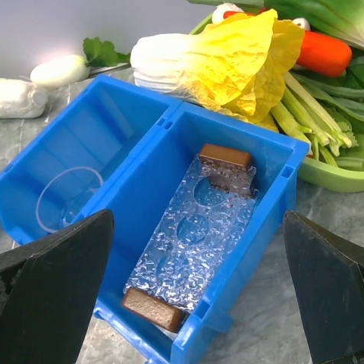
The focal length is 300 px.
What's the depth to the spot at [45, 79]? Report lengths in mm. 622mm.
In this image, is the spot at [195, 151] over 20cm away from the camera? Yes.
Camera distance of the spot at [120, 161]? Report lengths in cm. 47.7cm.
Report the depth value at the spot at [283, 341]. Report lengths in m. 0.288m.
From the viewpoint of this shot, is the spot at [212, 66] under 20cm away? No.
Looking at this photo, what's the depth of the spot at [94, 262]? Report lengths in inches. 5.0in.
